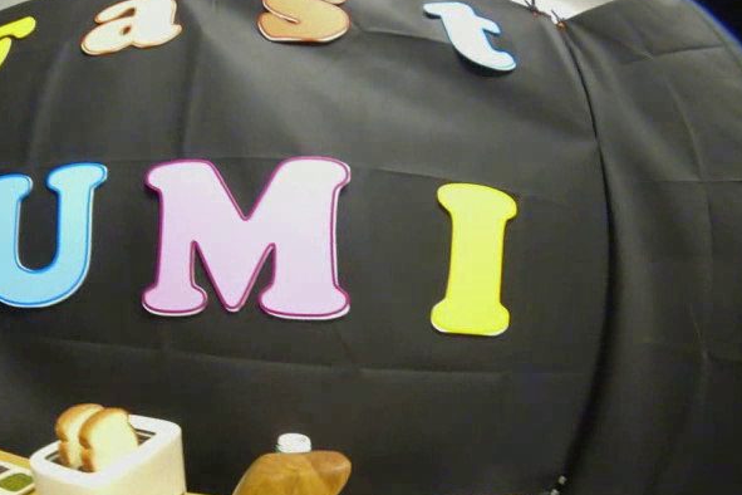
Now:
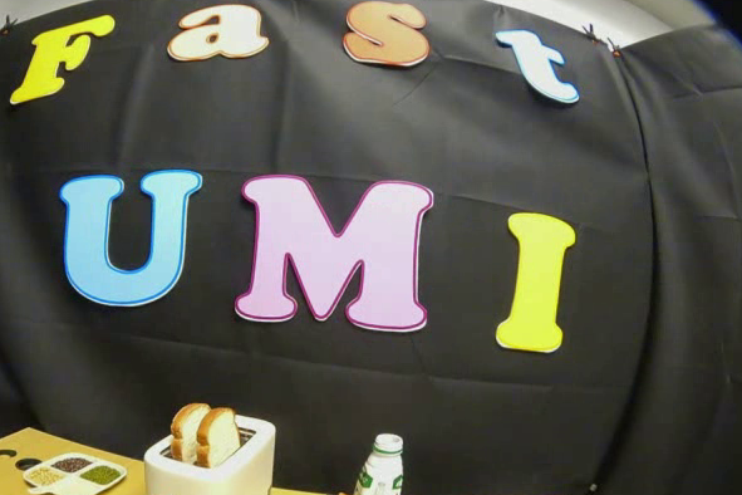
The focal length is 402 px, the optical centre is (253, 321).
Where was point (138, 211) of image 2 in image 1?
[45, 208]
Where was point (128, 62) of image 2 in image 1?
[44, 60]
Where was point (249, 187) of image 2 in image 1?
[152, 175]
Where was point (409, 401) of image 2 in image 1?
[339, 395]
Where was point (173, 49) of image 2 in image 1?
[87, 44]
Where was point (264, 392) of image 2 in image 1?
[181, 392]
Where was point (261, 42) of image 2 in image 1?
[174, 29]
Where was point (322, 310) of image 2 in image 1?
[233, 300]
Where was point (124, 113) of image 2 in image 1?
[36, 111]
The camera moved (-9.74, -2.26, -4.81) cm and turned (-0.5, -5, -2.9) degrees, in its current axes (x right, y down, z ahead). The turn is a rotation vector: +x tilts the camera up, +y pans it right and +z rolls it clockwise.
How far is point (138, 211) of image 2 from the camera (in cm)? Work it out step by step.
Same point in image 1: (45, 208)
Lens distortion: too large to triangulate
Depth by eye ~ 76.4 cm
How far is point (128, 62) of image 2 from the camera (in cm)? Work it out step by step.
Same point in image 1: (44, 60)
Lens distortion: too large to triangulate
Depth by eye ~ 74.5 cm
